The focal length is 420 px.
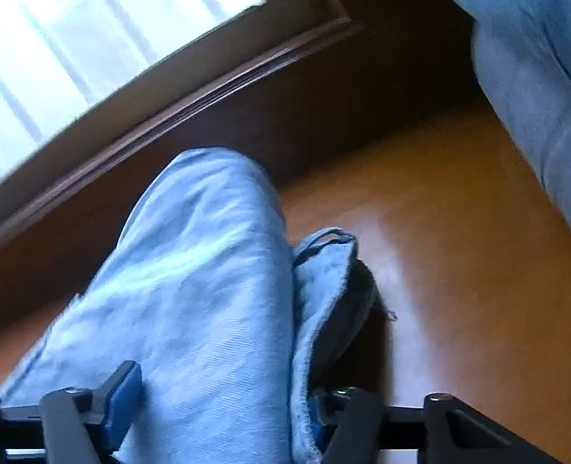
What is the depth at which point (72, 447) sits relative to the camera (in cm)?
6.2

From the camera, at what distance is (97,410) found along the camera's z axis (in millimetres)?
85

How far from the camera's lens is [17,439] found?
7.0 cm

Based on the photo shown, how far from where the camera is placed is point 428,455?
6.7 centimetres

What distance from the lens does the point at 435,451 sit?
0.221ft

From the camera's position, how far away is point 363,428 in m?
0.078

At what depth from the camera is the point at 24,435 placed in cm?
7.0

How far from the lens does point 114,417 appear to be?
0.089 meters

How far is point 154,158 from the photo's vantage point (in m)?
0.408
